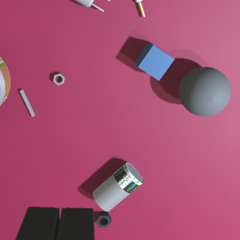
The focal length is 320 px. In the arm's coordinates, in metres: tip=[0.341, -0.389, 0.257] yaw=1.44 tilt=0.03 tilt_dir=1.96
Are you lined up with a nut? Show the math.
Nut: pixel (59, 82)
Going straight down, the gripper lands at: (82, 58)
Offset right in the picture ≈ -0.027 m
Offset up in the picture ≈ -0.030 m
Picture right, in the arm's axes = (cos(yaw), sin(yaw)) = (cos(1.44), sin(1.44)) = (0.130, 0.991)
Picture up, in the arm's axes = (-sin(yaw), cos(yaw)) = (-0.991, 0.130)
Move = offset right × picture right + offset up × picture up = -0.027 × (0.130, 0.991) + (-0.030) × (-0.991, 0.130) = (0.026, -0.031) m
Target = tip + move = (0.341, -0.389) + (0.026, -0.031) = (0.367, -0.420) m
Distance to move = √(0.026² + (-0.031)²) = 0.040 m
Lined up (within 0.02 m)? 0.040 ≥ 0.02, so no
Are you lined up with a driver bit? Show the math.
Driver bit: pixel (27, 102)
Going straight down, the gripper lands at: (82, 58)
Offset right in the picture ≈ -0.067 m
Offset up in the picture ≈ -0.056 m
Picture right, in the arm's axes = (cos(yaw), sin(yaw)) = (cos(1.44), sin(1.44)) = (0.130, 0.991)
Picture up, in the arm's axes = (-sin(yaw), cos(yaw)) = (-0.991, 0.130)
Move = offset right × picture right + offset up × picture up = -0.067 × (0.130, 0.991) + (-0.056) × (-0.991, 0.130) = (0.047, -0.074) m
Target = tip + move = (0.341, -0.389) + (0.047, -0.074) = (0.388, -0.463) m
Distance to move = √(0.047² + (-0.074)²) = 0.088 m
Lined up (within 0.02 m)? 0.088 ≥ 0.02, so no
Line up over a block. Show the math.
Block: pixel (153, 60)
Going straight down, the gripper lands at: (82, 58)
Offset right in the picture ≈ 0.079 m
Offset up in the picture ≈ 0.004 m
Picture right, in the arm's axes = (cos(yaw), sin(yaw)) = (cos(1.44), sin(1.44)) = (0.130, 0.991)
Picture up, in the arm's axes = (-sin(yaw), cos(yaw)) = (-0.991, 0.130)
Move = offset right × picture right + offset up × picture up = 0.079 × (0.130, 0.991) + 0.004 × (-0.991, 0.130) = (0.006, 0.079) m
Target = tip + move = (0.341, -0.389) + (0.006, 0.079) = (0.347, -0.310) m
Distance to move = √(0.006² + 0.079²) = 0.079 m
Lined up before moving (within 0.02 m)? 0.079 ≥ 0.02, so no
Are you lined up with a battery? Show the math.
Battery: pixel (117, 187)
Going straight down, the gripper lands at: (82, 58)
Offset right in the picture ≈ 0.047 m
Offset up in the picture ≈ -0.156 m
Picture right, in the arm's axes = (cos(yaw), sin(yaw)) = (cos(1.44), sin(1.44)) = (0.130, 0.991)
Picture up, in the arm's axes = (-sin(yaw), cos(yaw)) = (-0.991, 0.130)
Move = offset right × picture right + offset up × picture up = 0.047 × (0.130, 0.991) + (-0.156) × (-0.991, 0.130) = (0.161, 0.026) m
Target = tip + move = (0.341, -0.389) + (0.161, 0.026) = (0.502, -0.363) m
Distance to move = √(0.161² + 0.026²) = 0.163 m
Lined up (within 0.02 m)? 0.163 ≥ 0.02, so no
